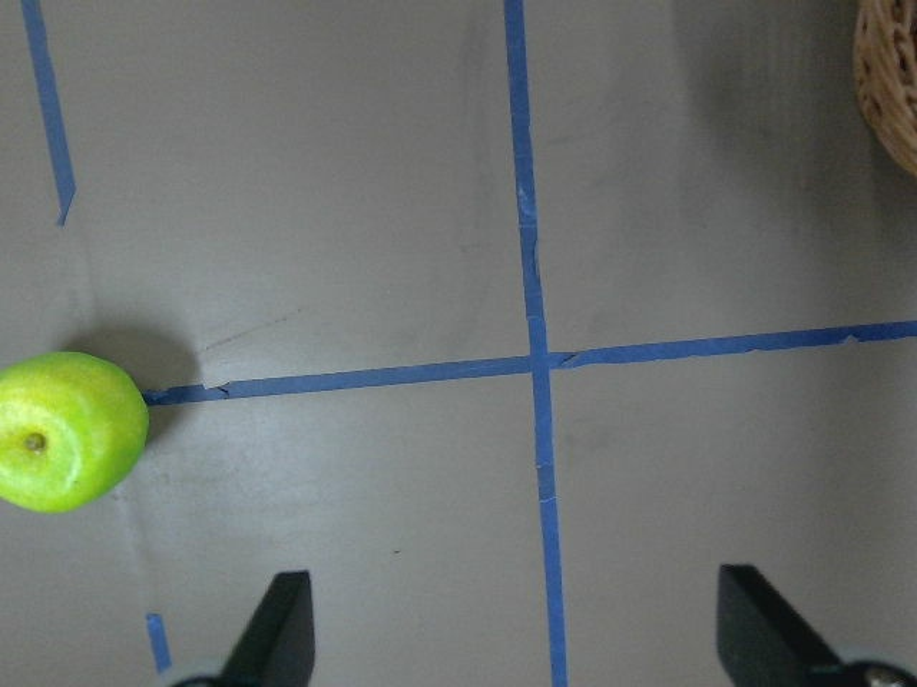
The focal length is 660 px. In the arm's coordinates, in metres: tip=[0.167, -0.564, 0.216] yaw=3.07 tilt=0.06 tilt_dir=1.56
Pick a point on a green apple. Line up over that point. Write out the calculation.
Green apple: pixel (75, 418)
Spot straight below the gripper: (482, 388)
Gap right in the picture ≈ -0.196 m
Gap up in the picture ≈ 0.002 m
Picture right, in the arm's axes = (cos(yaw), sin(yaw)) = (cos(3.07), sin(3.07)) = (-0.997, 0.072)
Picture up, in the arm's axes = (-sin(yaw), cos(yaw)) = (-0.072, -0.997)
Move = gap right · picture right + gap up · picture up = -0.196 · (-0.997, 0.072) + 0.002 · (-0.072, -0.997) = (0.195, -0.016) m
Target = tip + move = (0.167, -0.564) + (0.195, -0.016) = (0.362, -0.580) m
Length of the move = √(0.195² + (-0.016)²) = 0.196 m
Lined up already (within 0.02 m)? 0.196 ≥ 0.02, so no
